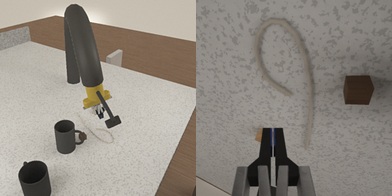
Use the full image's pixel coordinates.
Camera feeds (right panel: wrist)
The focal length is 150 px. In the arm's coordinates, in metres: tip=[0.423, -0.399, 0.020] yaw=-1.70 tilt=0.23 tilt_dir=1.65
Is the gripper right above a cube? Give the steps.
Cube: at (358, 89)
Spot straight below the gripper: (287, 77)
Gap right in the image ≈ 0.078 m
Gap up in the image ≈ 0.015 m, ignoring height (the point only appears below the landing spot because of the viewpoint)
Image right, in the arm's axes = (cos(yaw), sin(yaw)) = (cos(-1.70), sin(-1.70)) = (-0.129, -0.992)
Image up, in the arm's axes = (-sin(yaw), cos(yaw)) = (0.992, -0.129)
Move = gap right × image right + gap up × image up = 0.078 × (-0.129, -0.992) + 0.015 × (0.992, -0.129) = (0.005, -0.079) m
Target = tip + move = (0.423, -0.399) + (0.005, -0.079) = (0.428, -0.478) m
Distance to move = √(0.005² + (-0.079)²) = 0.079 m
Lined up (within 0.02 m)? 0.079 ≥ 0.02, so no
